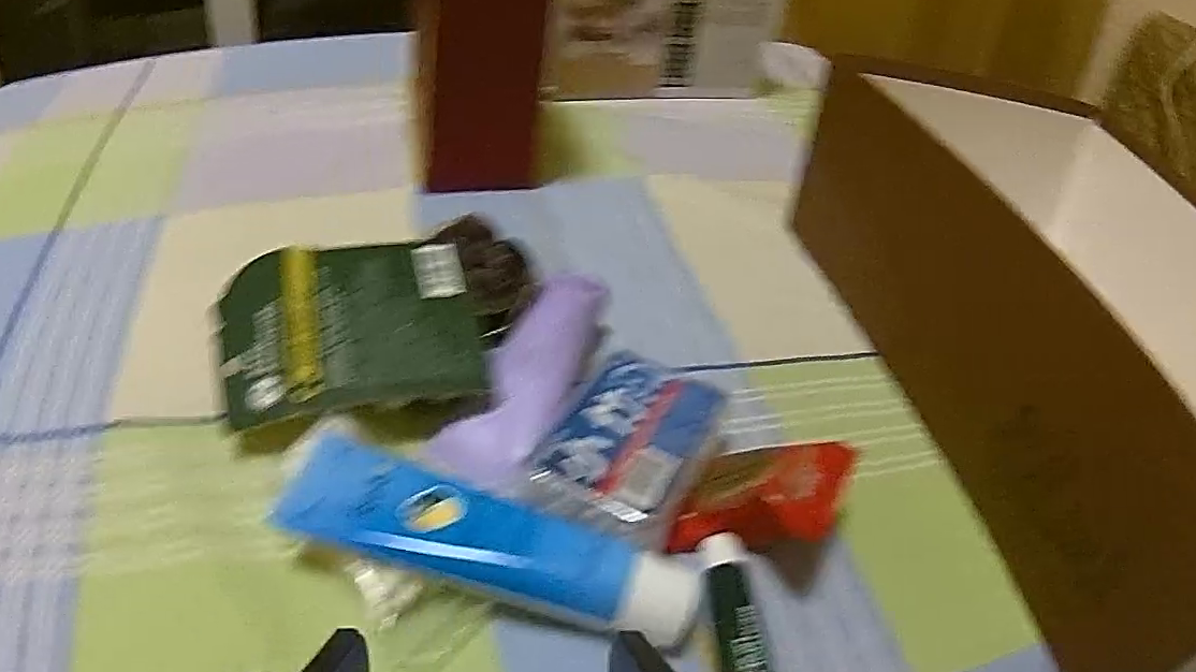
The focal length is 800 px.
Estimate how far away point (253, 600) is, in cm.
27.2
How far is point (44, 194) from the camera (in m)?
0.45
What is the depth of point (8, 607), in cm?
26.0
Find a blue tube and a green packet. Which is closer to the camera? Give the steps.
Blue tube: at (356, 498), depth ≈ 27.2 cm
Green packet: at (368, 323), depth ≈ 32.8 cm
Comparison: 27.2 < 32.8
Closer: blue tube
